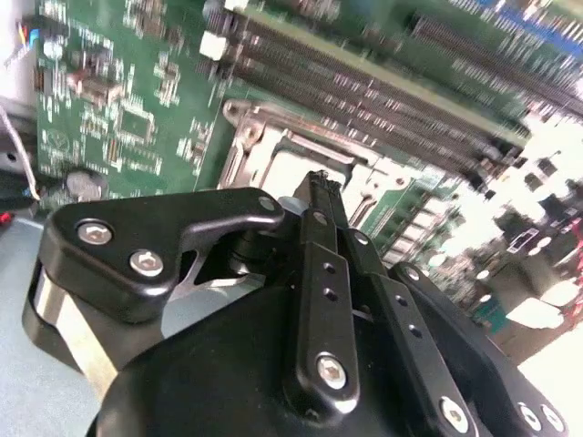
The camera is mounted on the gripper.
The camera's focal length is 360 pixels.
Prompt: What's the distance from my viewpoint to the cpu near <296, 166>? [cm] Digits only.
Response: 18.5

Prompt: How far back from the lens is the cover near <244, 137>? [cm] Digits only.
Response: 17.9

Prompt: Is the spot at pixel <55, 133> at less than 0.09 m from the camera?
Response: nope

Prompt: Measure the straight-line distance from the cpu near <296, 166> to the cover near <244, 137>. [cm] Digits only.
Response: 3.0

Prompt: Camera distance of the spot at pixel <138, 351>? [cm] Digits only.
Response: 6.6

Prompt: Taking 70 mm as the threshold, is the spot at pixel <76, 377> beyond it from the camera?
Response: yep

